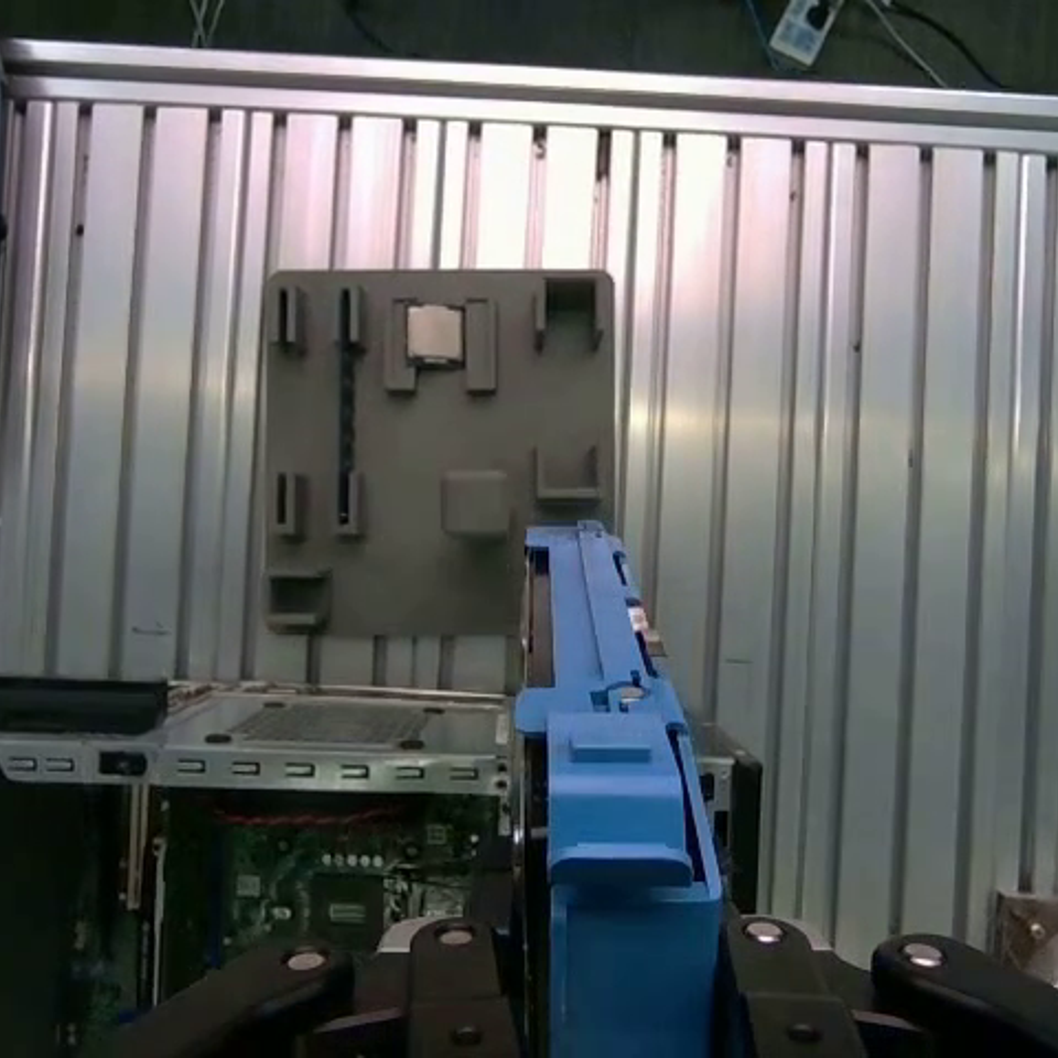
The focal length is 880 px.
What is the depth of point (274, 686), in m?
0.513
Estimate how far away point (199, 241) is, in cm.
53.4
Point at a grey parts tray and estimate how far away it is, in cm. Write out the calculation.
Position in the image: (441, 444)
Edges: (437, 272), (437, 633)
Size in the image = 633 − 272 = 361 px
Real size ≈ 21.6 cm
Depth = focal length × real size / size in the image = 880 × 21.6 / 361 = 52.7 cm
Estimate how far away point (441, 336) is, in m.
0.516
